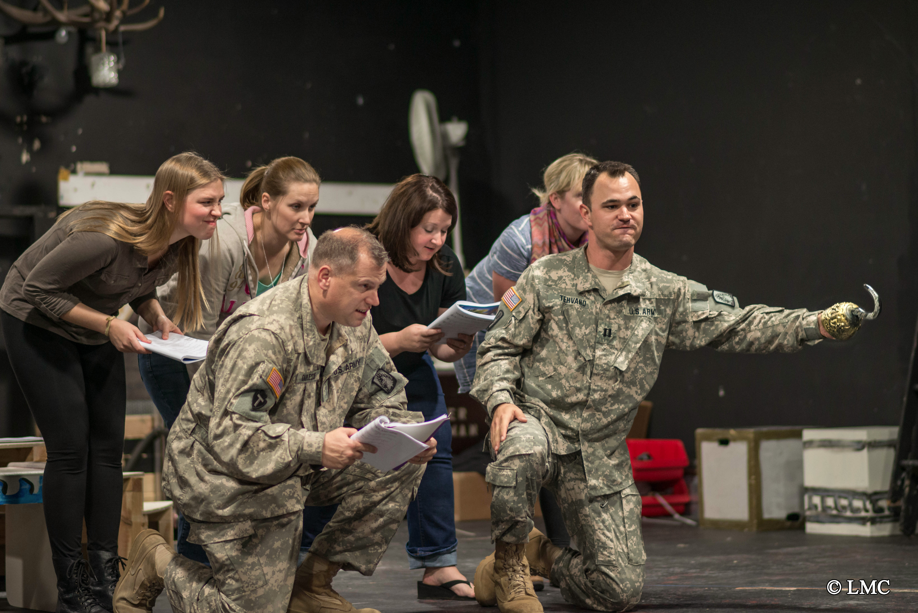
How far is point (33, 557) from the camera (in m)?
5.78
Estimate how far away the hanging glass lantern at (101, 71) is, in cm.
1224.2
